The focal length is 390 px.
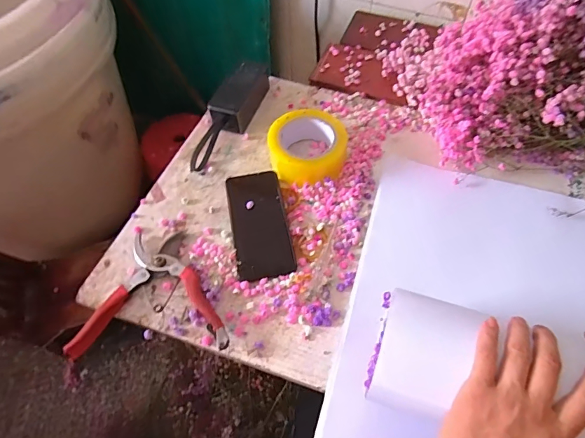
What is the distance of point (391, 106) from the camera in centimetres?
67.4

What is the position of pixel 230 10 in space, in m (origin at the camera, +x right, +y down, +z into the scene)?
(-0.156, -0.528, 1.006)

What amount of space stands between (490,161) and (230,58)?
0.793 meters

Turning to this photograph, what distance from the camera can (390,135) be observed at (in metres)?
0.635

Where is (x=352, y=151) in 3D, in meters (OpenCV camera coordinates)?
(0.095, -0.106, 0.610)

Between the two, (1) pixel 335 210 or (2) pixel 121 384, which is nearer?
(1) pixel 335 210

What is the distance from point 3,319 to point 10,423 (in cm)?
30.1

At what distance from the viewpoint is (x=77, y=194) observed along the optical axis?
1.042m

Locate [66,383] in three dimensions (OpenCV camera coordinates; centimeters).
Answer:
(-57.1, 42.0, 104.0)

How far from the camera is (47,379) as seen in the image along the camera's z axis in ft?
3.445

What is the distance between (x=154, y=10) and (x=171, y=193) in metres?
0.763

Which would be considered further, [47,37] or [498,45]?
[47,37]

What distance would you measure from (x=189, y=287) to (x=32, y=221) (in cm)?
75.3

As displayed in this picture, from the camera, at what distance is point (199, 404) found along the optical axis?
34.73 inches

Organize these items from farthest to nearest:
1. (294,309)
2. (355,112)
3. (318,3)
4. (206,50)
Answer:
(206,50)
(318,3)
(355,112)
(294,309)

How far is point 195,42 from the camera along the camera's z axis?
1116 millimetres

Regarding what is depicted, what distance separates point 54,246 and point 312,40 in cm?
87.8

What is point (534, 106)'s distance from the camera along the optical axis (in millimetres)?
577

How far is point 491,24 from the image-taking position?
0.573 metres

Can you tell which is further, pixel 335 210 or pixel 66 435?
pixel 66 435

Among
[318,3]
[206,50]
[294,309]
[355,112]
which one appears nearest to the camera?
[294,309]

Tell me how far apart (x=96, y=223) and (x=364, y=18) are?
2.919 ft

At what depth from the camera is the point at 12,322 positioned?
919mm
